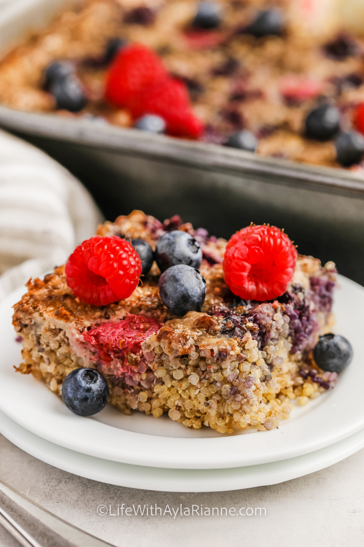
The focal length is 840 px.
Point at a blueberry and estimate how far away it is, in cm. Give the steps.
Position in the image: (182, 289)
Edge pixels: (170, 267), (195, 311)
Apparent size = sqrt((195 - 170)^2 + (311 - 267)^2) = 51 px
Physical size: about 1.4 cm
Depth = focal length * physical size / apparent size = 840 * 1.4 / 51 = 23.1 cm
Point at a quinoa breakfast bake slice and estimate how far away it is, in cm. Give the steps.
Position in the image: (174, 339)
Edge pixels: (16, 312), (346, 342)
Apparent size = sqrt((346 - 16)^2 + (342 - 312)^2) = 331 px
Physical size: about 9.5 cm
Depth = focal length * physical size / apparent size = 840 * 9.5 / 331 = 24.1 cm
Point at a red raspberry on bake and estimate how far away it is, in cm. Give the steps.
Position in the image: (259, 262)
Edge pixels: (243, 298), (275, 227)
Apparent size = sqrt((275 - 243)^2 + (298 - 227)^2) = 78 px
Physical size: about 2.2 cm
Depth = focal length * physical size / apparent size = 840 * 2.2 / 78 = 23.7 cm
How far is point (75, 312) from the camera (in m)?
0.245
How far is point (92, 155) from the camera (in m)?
0.333
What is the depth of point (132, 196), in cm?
33.7
